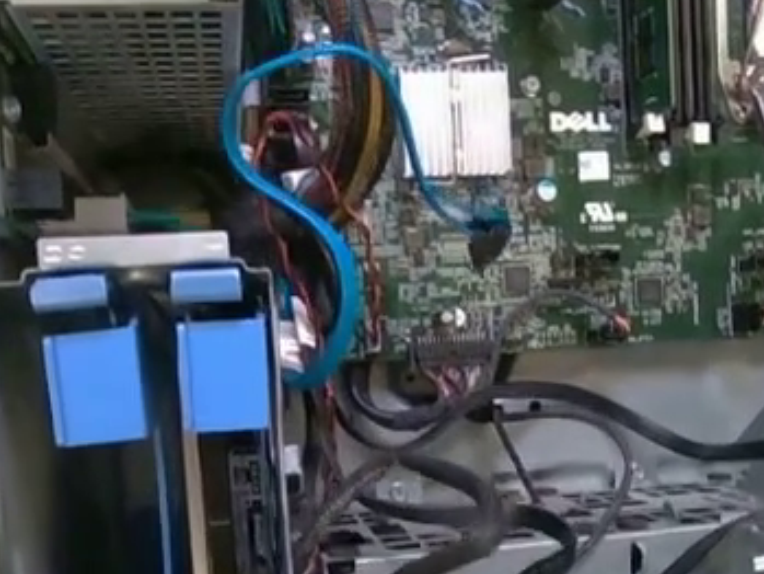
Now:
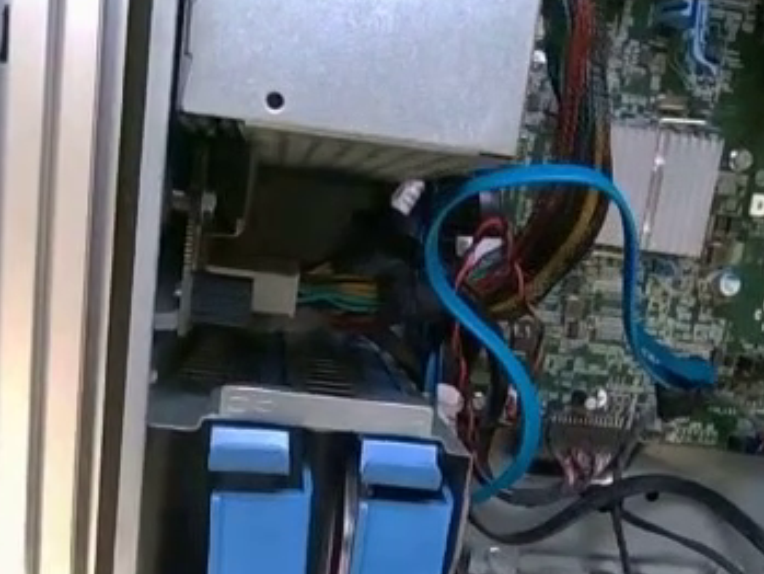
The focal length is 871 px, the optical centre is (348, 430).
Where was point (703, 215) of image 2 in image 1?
[506, 134]
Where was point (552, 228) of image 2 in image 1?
[352, 130]
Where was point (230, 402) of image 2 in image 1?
[46, 253]
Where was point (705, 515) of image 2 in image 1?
[589, 417]
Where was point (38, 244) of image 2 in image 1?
out of view
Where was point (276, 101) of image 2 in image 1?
out of view
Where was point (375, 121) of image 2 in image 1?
out of view
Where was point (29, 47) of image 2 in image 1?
out of view
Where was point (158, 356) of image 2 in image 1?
out of view
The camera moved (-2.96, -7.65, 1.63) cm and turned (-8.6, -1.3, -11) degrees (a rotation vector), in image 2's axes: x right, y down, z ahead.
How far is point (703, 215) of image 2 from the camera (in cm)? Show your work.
In image 1: (506, 134)
Lens distortion: small
With the camera's turn undone = (506, 134) rotated by (8.6, 1.3, 11) degrees = (608, 19)
Parallax in y = 19 - 215 = -196 px
Pixels from centre = 19 - 430 = -411 px
Depth = (focal length · move down - pixels from centre · move ahead) / parallax = (871 · (-7.65) - (-411) · 1.63) / (-196) = (-6663.15 - (-669.93)) / (-196) = -5993.22 / (-196) = 30.6 cm
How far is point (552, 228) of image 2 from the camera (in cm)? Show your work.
In image 1: (352, 130)
Lens distortion: small
With the camera's turn undone = (352, 130) rotated by (8.6, 1.3, 11) degrees = (447, -16)
Parallax in y = -16 - 228 = -244 px
Pixels from centre = -16 - 430 = -446 px
Depth = (focal length · move down - pixels from centre · move ahead) / parallax = (871 · (-7.65) - (-446) · 1.63) / (-244) = (-6663.15 - (-726.98)) / (-244) = -5936.17 / (-244) = 24.3 cm
